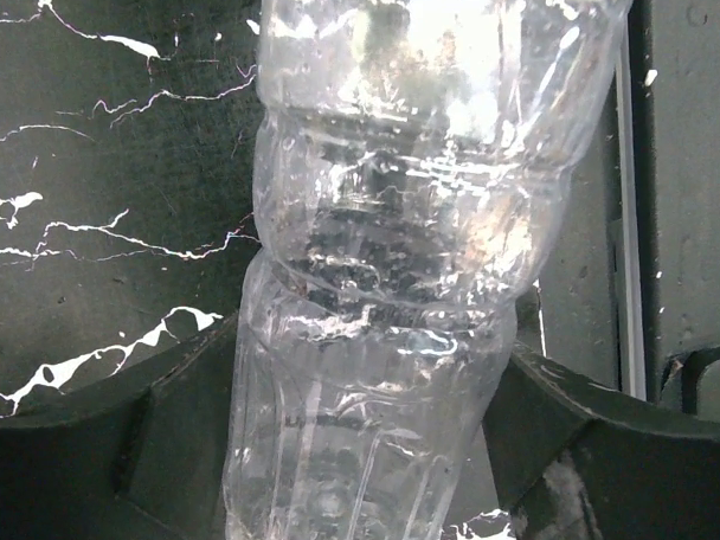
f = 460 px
- farther from camera (the point at (187, 306) vs the point at (173, 40)): The point at (187, 306).
- the point at (705, 392) camera depth: 173 mm.
- the point at (614, 347) distance from the point at (705, 392): 35 mm.
- the point at (242, 462) depth estimate: 99 mm.
- distance camera to the point at (614, 347): 188 mm.
- the point at (711, 190) / the point at (242, 462) distance: 178 mm.
